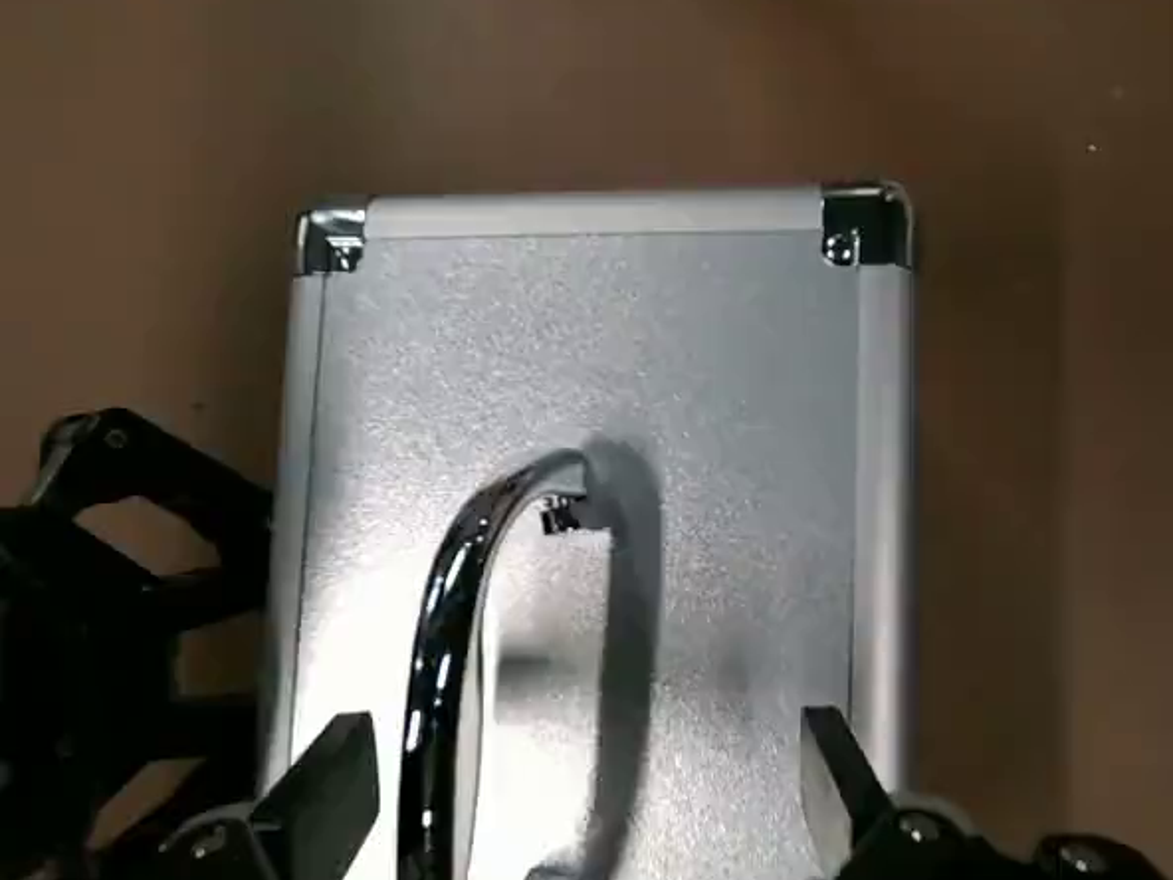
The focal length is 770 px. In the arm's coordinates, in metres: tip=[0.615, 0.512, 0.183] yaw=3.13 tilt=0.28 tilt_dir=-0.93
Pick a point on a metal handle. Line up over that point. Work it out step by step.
Metal handle: pixel (456, 666)
Spot straight below the gripper: (613, 701)
Error right in the picture ~ -0.018 m
Error up in the picture ~ 0.015 m
Picture right, in the arm's axes = (cos(yaw), sin(yaw)) = (cos(3.13), sin(3.13)) = (-1.000, 0.012)
Picture up, in the arm's axes = (-sin(yaw), cos(yaw)) = (-0.012, -1.000)
Move = error right * picture right + error up * picture up = -0.018 * (-1.000, 0.012) + 0.015 * (-0.012, -1.000) = (0.018, -0.015) m
New position = tip + move = (0.615, 0.512) + (0.018, -0.015) = (0.633, 0.497) m
Length of the move = sqrt(0.018**2 + (-0.015)**2) = 0.023 m
Lined up before moving (within 0.02 m)? 0.023 >= 0.02, so no
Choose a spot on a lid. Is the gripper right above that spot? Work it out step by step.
Lid: pixel (597, 530)
Spot straight below the gripper: (613, 701)
Error right in the picture ~ -0.003 m
Error up in the picture ~ 0.038 m
Picture right, in the arm's axes = (cos(yaw), sin(yaw)) = (cos(3.13), sin(3.13)) = (-1.000, 0.012)
Picture up, in the arm's axes = (-sin(yaw), cos(yaw)) = (-0.012, -1.000)
Move = error right * picture right + error up * picture up = -0.003 * (-1.000, 0.012) + 0.038 * (-0.012, -1.000) = (0.003, -0.038) m
New position = tip + move = (0.615, 0.512) + (0.003, -0.038) = (0.618, 0.474) m
Length of the move = sqrt(0.003**2 + (-0.038)**2) = 0.038 m
Lined up (within 0.02 m)? 0.038 >= 0.02, so no
